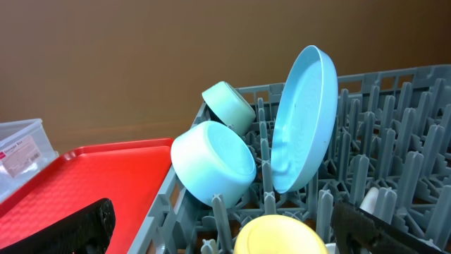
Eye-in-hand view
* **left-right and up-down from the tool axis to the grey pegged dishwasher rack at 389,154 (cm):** 21.8 right, 8.6 down
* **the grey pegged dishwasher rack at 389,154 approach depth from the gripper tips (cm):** 18.7
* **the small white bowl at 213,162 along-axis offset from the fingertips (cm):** 13.9
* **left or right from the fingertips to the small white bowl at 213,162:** left
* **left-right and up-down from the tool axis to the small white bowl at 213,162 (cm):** 1.1 left, 6.8 down
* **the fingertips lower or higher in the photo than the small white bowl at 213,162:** lower
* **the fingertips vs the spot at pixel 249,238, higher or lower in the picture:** higher
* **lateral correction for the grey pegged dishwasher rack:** right
